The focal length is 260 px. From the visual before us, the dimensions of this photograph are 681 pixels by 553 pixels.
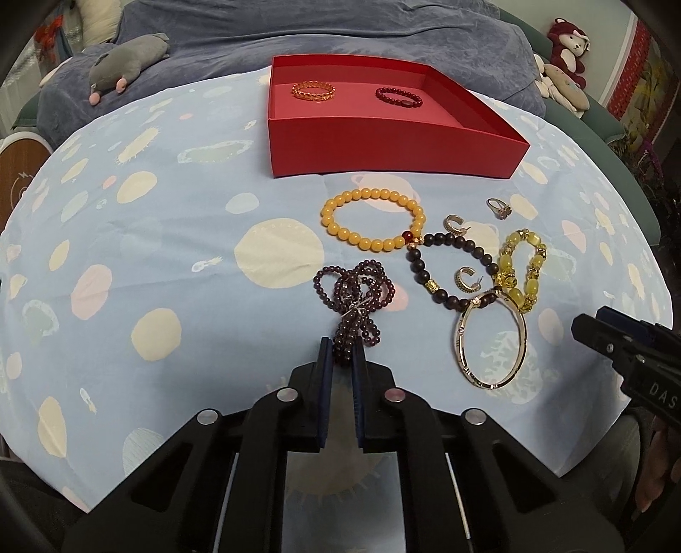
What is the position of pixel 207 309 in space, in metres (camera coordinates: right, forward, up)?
(-0.074, 0.131, -0.018)

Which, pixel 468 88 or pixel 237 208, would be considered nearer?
pixel 237 208

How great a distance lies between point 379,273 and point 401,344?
0.142 feet

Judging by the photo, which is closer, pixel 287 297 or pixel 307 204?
pixel 287 297

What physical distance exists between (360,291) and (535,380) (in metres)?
0.131

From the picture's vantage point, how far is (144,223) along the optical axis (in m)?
0.157

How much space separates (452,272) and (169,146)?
0.290 meters

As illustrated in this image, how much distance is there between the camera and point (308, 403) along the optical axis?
3.02 inches

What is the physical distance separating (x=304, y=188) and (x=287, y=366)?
12.5 cm

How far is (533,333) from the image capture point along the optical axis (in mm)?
141

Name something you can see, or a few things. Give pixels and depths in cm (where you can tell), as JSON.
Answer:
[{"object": "orange bead bracelet", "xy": [373, 223]}, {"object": "ring", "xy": [499, 209]}, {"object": "dark red bracelet", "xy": [399, 96]}, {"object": "red tray", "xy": [383, 145], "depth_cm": 17.7}, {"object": "grey plush toy", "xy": [124, 64]}, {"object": "yellow bead bracelet", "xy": [522, 270]}]

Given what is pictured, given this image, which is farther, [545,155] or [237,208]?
[545,155]

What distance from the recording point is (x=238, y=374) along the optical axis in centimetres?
11.6

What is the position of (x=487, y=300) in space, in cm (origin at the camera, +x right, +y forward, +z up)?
(9.2, 14.5, -1.5)

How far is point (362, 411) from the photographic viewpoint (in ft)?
0.245

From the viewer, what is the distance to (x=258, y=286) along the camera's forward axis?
0.465 feet

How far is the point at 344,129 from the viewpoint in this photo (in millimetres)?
159

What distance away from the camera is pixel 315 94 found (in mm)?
262
